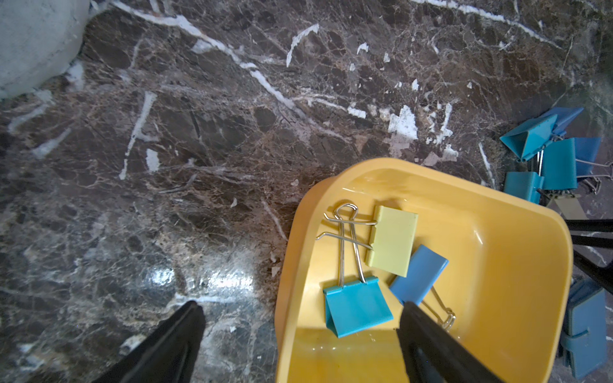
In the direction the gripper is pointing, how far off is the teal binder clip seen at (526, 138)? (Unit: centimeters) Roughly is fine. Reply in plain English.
About 16 centimetres.
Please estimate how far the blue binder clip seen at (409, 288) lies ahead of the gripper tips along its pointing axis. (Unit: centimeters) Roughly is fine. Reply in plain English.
7 centimetres more.
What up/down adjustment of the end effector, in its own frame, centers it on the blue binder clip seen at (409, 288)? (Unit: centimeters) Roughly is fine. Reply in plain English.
Move 7 centimetres down.
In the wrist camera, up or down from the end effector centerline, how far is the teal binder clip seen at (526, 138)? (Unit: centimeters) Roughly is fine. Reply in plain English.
Jog 3 centimetres up.
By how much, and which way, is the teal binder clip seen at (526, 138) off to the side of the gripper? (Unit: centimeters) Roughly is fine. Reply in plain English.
About 23 centimetres to the right.
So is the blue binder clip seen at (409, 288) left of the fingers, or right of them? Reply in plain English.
Right.
